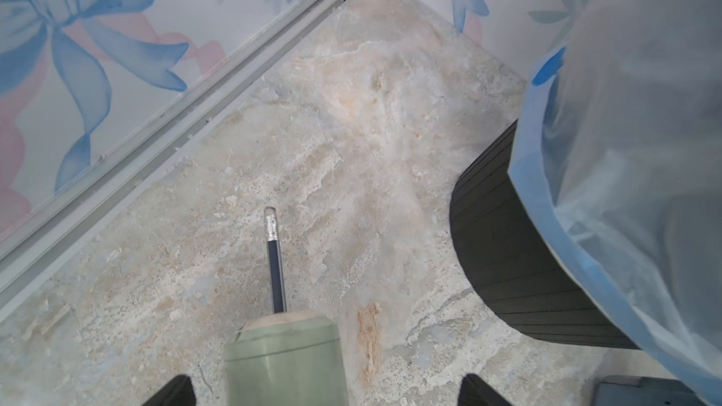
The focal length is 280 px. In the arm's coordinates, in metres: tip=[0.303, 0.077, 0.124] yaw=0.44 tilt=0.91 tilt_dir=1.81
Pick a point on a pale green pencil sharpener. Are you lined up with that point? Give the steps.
Pale green pencil sharpener: at (285, 386)
Spot straight below the gripper: (314, 379)
Offset right in the image ≈ -0.011 m
Offset up in the image ≈ -0.002 m
Image right, in the arm's axes = (cos(yaw), sin(yaw)) = (cos(0.44), sin(0.44)) = (0.905, 0.426)
Image up, in the arm's axes = (-sin(yaw), cos(yaw)) = (-0.426, 0.905)
Move = offset right × image right + offset up × image up = -0.011 × (0.905, 0.426) + (-0.002) × (-0.426, 0.905) = (-0.009, -0.006) m
New position = tip + move = (0.303, 0.077) + (-0.009, -0.006) = (0.294, 0.071) m
Distance to move = √((-0.009)² + (-0.006)²) = 0.011 m
Lined up (within 0.02 m)? 0.011 < 0.02, so yes
